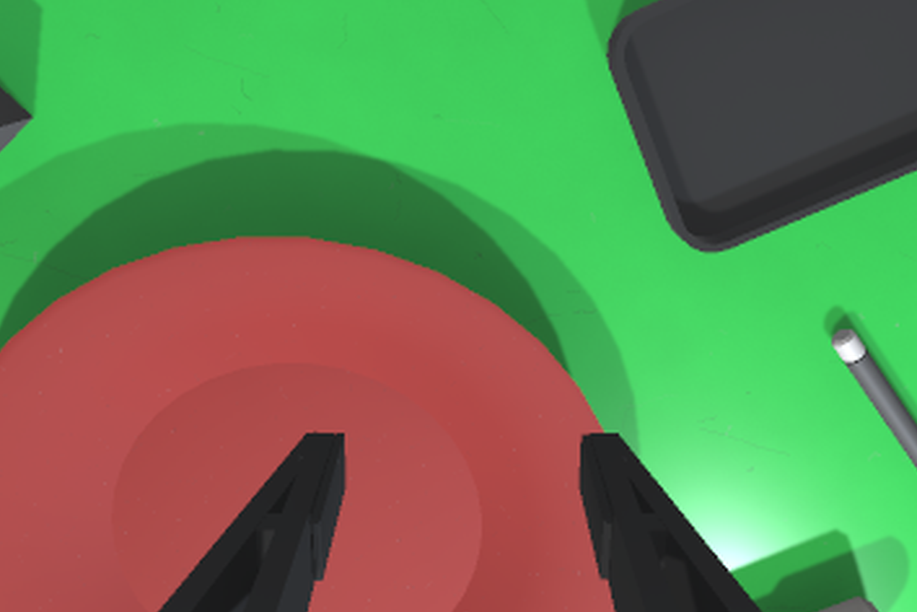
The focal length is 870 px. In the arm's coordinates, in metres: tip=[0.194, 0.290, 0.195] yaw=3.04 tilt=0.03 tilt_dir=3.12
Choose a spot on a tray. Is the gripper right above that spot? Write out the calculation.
Tray: at (822, 66)
Where the gripper would land: (450, 230)
Error right in the image: about 0.103 m
Error up in the image: about 0.048 m
Image right, in the arm's axes = (cos(yaw), sin(yaw)) = (cos(3.04), sin(3.04)) = (-0.995, 0.101)
Image up, in the arm's axes = (-sin(yaw), cos(yaw)) = (-0.101, -0.995)
Move = error right * image right + error up * image up = 0.103 * (-0.995, 0.101) + 0.048 * (-0.101, -0.995) = (-0.107, -0.037) m
Goal = tip + move = (0.194, 0.290) + (-0.107, -0.037) = (0.087, 0.253) m
Distance to move = sqrt((-0.107)^2 + (-0.037)^2) = 0.113 m
Lined up (within 0.02 m)? 0.113 >= 0.02, so no
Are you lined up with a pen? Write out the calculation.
Pen: at (900, 421)
Where the gripper would land: (450, 230)
Error right in the image: about 0.139 m
Error up in the image: about -0.059 m
Image right, in the arm's axes = (cos(yaw), sin(yaw)) = (cos(3.04), sin(3.04)) = (-0.995, 0.101)
Image up, in the arm's axes = (-sin(yaw), cos(yaw)) = (-0.101, -0.995)
Move = error right * image right + error up * image up = 0.139 * (-0.995, 0.101) + (-0.059) * (-0.101, -0.995) = (-0.132, 0.073) m
Goal = tip + move = (0.194, 0.290) + (-0.132, 0.073) = (0.062, 0.363) m
Distance to move = sqrt((-0.132)^2 + 0.073^2) = 0.151 m
Lined up (within 0.02 m)? 0.151 >= 0.02, so no
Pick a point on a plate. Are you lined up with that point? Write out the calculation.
Plate: at (205, 416)
Where the gripper would land: (450, 230)
Error right in the image: about -0.074 m
Error up in the image: about -0.057 m
Image right, in the arm's axes = (cos(yaw), sin(yaw)) = (cos(3.04), sin(3.04)) = (-0.995, 0.101)
Image up, in the arm's axes = (-sin(yaw), cos(yaw)) = (-0.101, -0.995)
Move = error right * image right + error up * image up = -0.074 * (-0.995, 0.101) + (-0.057) * (-0.101, -0.995) = (0.079, 0.049) m
Goal = tip + move = (0.194, 0.290) + (0.079, 0.049) = (0.273, 0.339) m
Distance to move = sqrt(0.079^2 + 0.049^2) = 0.093 m
Lined up (within 0.02 m)? 0.093 >= 0.02, so no
